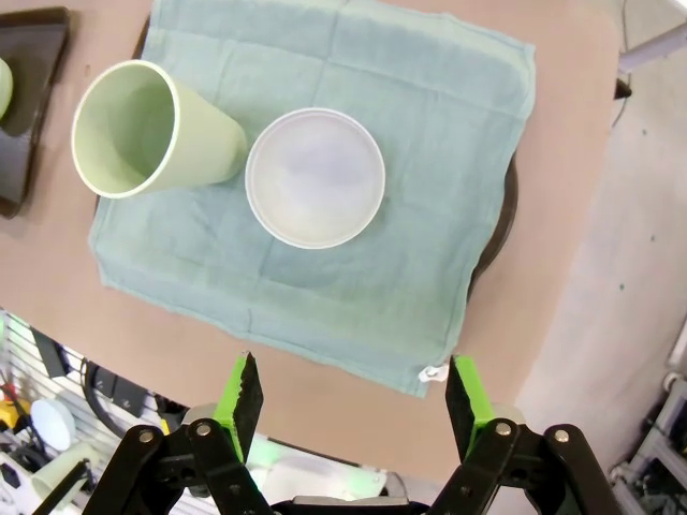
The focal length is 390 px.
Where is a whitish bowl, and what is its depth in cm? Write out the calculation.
Pixel: (313, 177)
Endpoints: (315, 107), (315, 249)
Size in pixels = 249 - 107 = 142 px
Real size ~ 11.5 cm
Depth = focal length * real size / size in pixels = 390 * 11.5 / 142 = 31.6 cm
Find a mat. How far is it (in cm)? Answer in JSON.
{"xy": [429, 87], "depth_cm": 32.6}
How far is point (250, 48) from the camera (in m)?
0.334
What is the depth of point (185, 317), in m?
0.400
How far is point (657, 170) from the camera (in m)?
1.154
